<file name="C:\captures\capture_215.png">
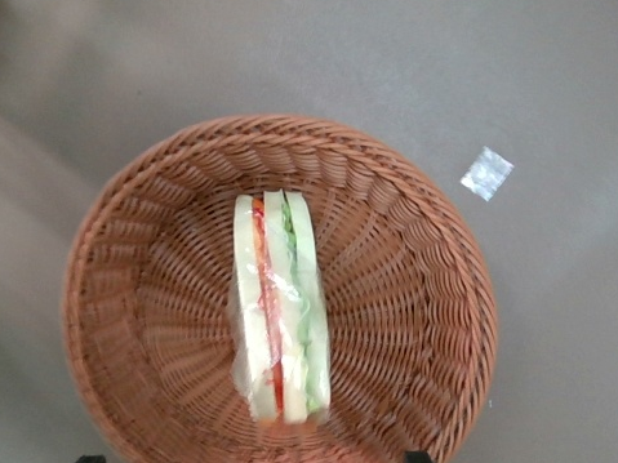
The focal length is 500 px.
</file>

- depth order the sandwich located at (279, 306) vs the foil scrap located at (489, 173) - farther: The foil scrap
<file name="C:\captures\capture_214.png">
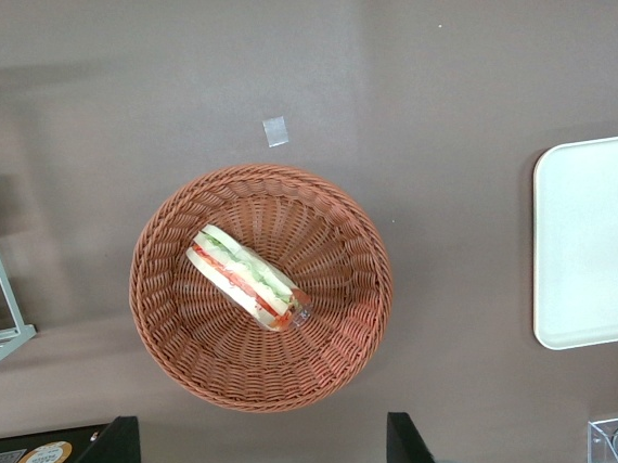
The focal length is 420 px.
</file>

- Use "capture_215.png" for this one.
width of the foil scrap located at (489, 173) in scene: 2.4 cm
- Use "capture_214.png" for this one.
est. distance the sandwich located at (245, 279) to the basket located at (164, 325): 13.8 cm
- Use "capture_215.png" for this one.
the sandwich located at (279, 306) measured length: 14.1 cm
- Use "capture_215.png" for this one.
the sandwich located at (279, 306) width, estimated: 4.9 cm
